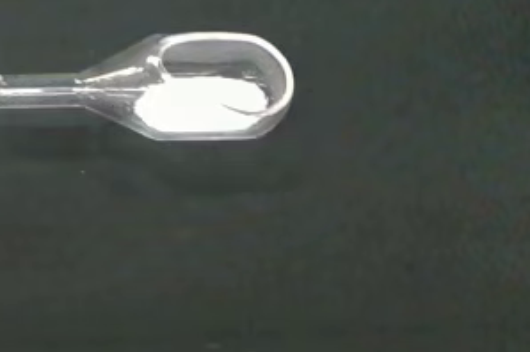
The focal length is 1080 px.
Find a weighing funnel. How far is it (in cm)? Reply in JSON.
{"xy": [169, 93], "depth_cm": 36.3}
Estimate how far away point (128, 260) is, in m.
0.36
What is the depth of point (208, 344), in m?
0.34
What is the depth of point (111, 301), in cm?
35.0
